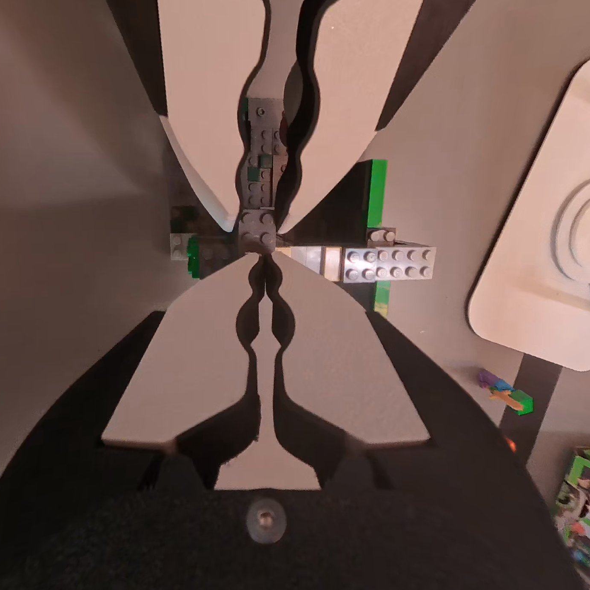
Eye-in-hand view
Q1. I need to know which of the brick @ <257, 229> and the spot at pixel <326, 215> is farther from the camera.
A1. spot at pixel <326, 215>

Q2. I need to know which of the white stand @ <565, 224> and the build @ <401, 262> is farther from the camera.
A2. white stand

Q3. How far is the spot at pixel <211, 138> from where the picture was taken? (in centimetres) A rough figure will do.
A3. 10

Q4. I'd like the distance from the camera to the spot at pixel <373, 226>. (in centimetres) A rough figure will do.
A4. 17

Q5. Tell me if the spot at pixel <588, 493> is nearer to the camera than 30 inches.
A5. yes

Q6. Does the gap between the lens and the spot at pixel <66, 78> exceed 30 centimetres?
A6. no

